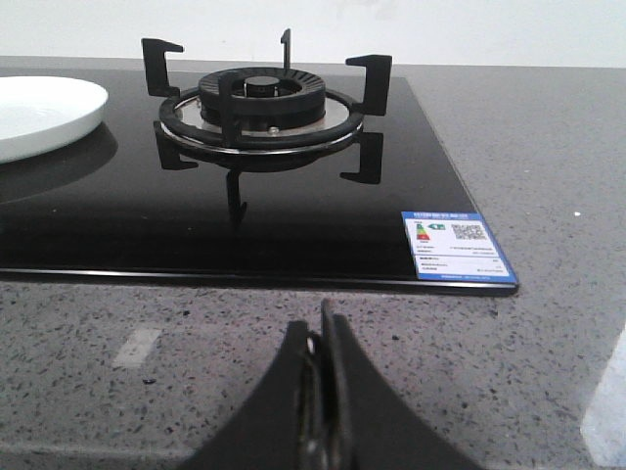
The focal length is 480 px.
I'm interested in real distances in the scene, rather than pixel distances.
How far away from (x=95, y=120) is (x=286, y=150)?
0.148 m

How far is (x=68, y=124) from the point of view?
0.340m

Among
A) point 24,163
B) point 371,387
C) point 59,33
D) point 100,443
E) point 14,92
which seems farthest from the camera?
point 59,33

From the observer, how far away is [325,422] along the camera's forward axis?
0.282ft

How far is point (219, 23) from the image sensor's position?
0.658 m

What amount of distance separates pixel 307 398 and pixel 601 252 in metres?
0.239

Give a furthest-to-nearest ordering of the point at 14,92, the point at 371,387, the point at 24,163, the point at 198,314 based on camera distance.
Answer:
the point at 14,92 → the point at 24,163 → the point at 198,314 → the point at 371,387

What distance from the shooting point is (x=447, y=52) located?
2.208 feet

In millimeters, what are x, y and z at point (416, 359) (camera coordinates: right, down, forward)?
(43, 54, 194)

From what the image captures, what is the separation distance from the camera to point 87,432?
163mm

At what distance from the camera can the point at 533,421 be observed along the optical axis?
170 millimetres

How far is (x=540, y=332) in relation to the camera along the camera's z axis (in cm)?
20.9

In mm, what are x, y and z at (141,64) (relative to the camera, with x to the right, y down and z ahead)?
(-225, -213, 647)

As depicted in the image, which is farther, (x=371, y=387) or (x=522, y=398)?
(x=522, y=398)

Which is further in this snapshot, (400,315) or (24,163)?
(24,163)

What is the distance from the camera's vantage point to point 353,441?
0.065 m

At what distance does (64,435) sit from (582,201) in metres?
0.316

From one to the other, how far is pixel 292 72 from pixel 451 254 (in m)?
0.278

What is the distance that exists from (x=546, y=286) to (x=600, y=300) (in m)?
0.024

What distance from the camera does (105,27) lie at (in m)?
0.662

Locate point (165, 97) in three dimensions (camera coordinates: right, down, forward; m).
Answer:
(-0.134, -0.117, 0.449)

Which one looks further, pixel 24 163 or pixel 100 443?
pixel 24 163
